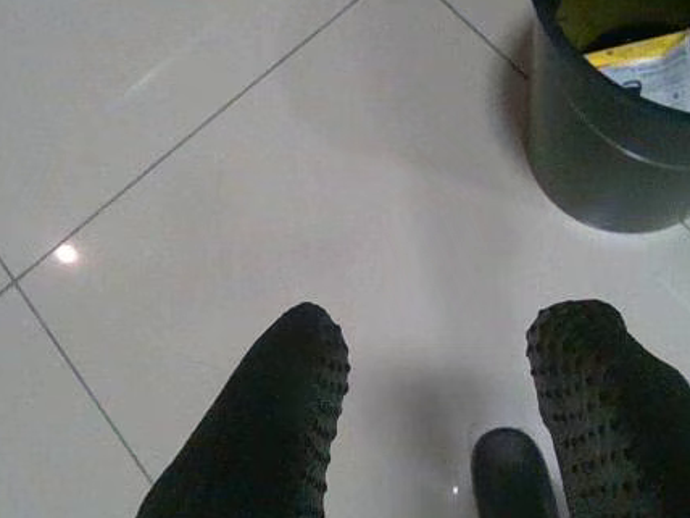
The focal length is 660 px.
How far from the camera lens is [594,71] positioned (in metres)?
0.39

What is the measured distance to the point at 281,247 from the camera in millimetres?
680

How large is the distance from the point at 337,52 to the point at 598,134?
360 millimetres

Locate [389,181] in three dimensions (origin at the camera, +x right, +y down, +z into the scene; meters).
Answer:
(0.046, -0.079, 0.677)

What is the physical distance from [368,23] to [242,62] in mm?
146

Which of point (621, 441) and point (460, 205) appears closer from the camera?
point (621, 441)

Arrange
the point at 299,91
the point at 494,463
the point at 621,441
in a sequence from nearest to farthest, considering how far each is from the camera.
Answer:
the point at 621,441 < the point at 494,463 < the point at 299,91

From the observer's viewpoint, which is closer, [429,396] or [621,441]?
[621,441]

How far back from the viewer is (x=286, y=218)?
68.8 cm

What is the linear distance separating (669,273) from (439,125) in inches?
10.78

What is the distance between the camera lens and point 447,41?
0.71m

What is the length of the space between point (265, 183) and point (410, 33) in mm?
227

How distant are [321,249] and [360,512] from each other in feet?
0.85

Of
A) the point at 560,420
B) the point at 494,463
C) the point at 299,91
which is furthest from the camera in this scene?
the point at 299,91

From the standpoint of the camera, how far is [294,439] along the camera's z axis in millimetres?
71

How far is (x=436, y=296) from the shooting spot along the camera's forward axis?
63.9cm

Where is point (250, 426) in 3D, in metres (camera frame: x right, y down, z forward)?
(-0.010, 0.018, 0.070)

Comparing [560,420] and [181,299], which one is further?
[181,299]

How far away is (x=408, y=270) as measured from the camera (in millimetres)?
649

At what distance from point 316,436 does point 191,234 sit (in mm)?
648

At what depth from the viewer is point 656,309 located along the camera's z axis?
60.4 cm

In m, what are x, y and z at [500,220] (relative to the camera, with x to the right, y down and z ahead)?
(0.156, -0.038, 0.647)

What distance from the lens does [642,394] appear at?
0.07 m
